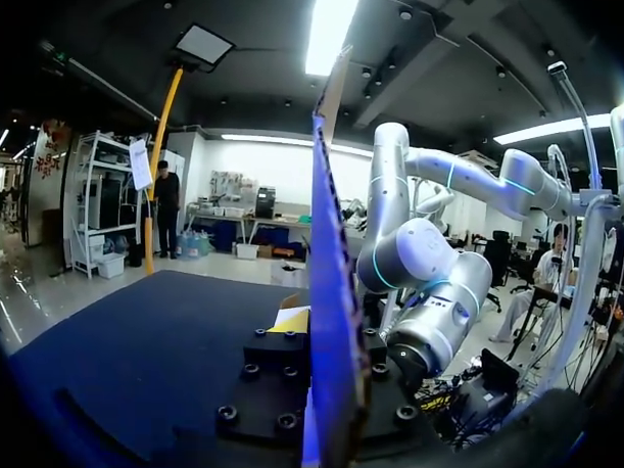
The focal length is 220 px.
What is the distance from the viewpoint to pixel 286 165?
15.326 ft

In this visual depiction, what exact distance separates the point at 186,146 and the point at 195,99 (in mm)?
1163

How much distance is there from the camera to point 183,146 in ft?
13.015

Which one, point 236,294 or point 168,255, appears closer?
point 236,294

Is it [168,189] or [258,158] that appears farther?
[258,158]

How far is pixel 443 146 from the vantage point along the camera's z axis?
442.3 centimetres

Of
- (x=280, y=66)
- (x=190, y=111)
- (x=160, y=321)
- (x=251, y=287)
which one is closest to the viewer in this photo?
(x=160, y=321)

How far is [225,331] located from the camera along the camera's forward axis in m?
0.379

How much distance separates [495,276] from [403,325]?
331.2 cm

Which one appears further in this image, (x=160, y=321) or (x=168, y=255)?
(x=168, y=255)

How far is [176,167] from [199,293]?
423.0cm

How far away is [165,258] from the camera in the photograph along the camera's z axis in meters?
3.120

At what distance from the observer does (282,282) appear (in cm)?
228.7

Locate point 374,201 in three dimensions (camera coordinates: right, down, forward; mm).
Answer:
(122, -63, 410)

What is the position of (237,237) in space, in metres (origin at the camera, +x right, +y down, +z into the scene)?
(-1.569, 0.076, 4.359)

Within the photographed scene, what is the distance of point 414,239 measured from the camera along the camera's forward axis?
294mm

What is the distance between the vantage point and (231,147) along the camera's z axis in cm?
456.4

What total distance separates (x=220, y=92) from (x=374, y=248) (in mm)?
4866

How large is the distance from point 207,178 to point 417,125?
16.402ft

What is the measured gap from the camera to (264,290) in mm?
634

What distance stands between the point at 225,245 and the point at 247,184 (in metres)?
1.448

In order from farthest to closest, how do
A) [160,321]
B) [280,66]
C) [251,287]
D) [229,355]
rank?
[280,66]
[251,287]
[160,321]
[229,355]

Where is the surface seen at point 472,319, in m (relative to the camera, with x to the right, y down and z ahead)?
(0.228, 0.123, 0.228)
